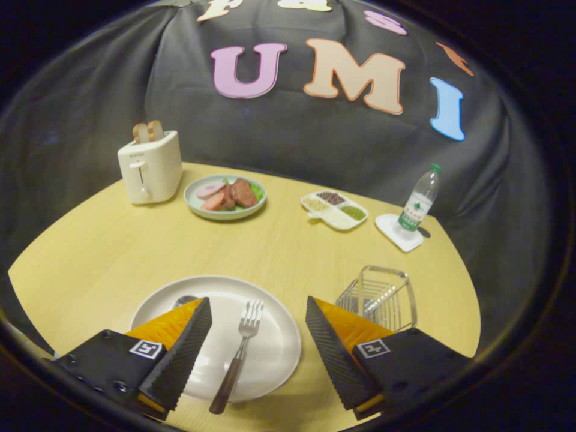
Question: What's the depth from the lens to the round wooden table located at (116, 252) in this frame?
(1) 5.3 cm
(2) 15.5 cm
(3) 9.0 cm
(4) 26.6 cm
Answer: (4) 26.6 cm

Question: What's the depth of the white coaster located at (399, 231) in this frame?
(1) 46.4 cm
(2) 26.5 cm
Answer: (1) 46.4 cm

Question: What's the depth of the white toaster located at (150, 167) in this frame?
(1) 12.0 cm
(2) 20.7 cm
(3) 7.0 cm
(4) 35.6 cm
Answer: (4) 35.6 cm

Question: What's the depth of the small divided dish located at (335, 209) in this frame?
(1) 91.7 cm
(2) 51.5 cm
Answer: (2) 51.5 cm

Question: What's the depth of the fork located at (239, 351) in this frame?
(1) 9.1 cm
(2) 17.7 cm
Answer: (2) 17.7 cm

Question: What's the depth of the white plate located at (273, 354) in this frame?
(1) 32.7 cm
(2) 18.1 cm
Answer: (2) 18.1 cm

